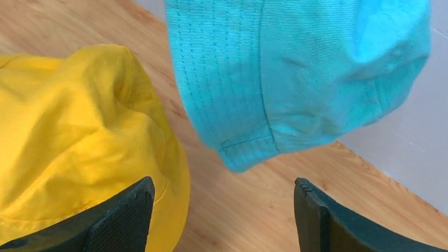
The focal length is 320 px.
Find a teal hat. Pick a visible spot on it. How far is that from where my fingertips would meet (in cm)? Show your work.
Where the fingertips would meet: pixel (224, 186), depth: about 14.9 cm
Teal hat: pixel (301, 40), depth: about 16.6 cm
Forward = object depth - fingertip depth = 16.6 - 14.9 = 1.7 cm
Right of the fingertips: about 3.9 cm
Down from the fingertips: about -7.3 cm
Total distance = sqrt(forward^2 + right^2 + down^2) = sqrt(1.7^2 + 3.9^2 + (-7.3)^2) = 8.4 cm
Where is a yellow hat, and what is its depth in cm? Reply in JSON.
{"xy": [49, 132], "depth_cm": 17.9}
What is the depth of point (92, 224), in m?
0.090
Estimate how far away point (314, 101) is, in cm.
18.5
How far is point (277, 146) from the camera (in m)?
0.233
